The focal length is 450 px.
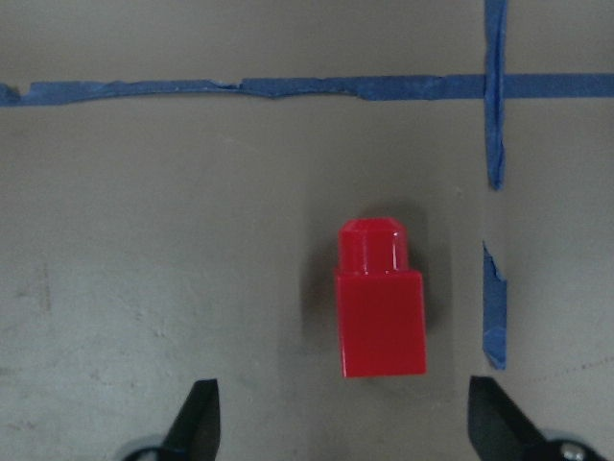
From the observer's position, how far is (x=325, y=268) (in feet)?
0.622

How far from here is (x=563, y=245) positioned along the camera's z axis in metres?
0.188

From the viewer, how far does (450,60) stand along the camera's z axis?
18.3cm

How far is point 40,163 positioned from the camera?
18.8 centimetres

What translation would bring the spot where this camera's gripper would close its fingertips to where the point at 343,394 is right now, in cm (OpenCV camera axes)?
(0.3, 1.3, 3.3)

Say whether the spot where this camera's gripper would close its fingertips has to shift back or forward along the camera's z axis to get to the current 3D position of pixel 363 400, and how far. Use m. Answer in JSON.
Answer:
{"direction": "forward", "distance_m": 0.033}

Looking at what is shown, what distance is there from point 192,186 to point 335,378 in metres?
0.103

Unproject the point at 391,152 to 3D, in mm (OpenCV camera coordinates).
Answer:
(35, -33, 186)

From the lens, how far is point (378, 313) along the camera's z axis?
15.9 centimetres

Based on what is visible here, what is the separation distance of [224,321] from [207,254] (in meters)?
0.030

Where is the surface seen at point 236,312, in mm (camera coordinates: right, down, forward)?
(-31, 35, 191)

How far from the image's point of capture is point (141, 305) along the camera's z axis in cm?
19.1

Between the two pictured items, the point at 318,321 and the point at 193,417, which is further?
the point at 318,321

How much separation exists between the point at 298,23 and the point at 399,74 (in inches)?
1.83

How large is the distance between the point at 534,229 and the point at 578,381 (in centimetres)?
7.0

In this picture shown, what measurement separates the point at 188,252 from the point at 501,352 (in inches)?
5.55

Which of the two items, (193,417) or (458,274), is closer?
(193,417)

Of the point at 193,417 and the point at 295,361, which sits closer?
the point at 193,417

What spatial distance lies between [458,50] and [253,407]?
0.571ft

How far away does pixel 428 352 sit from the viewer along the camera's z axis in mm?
192

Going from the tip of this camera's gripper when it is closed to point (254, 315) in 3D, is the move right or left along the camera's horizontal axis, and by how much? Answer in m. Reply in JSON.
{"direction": "left", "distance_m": 0.035}

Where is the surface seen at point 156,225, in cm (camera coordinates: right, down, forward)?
(-6.4, -0.3, 18.9)

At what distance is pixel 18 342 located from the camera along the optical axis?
0.634ft

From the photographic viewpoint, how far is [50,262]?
191 millimetres

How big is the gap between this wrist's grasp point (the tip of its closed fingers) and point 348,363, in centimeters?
1.1
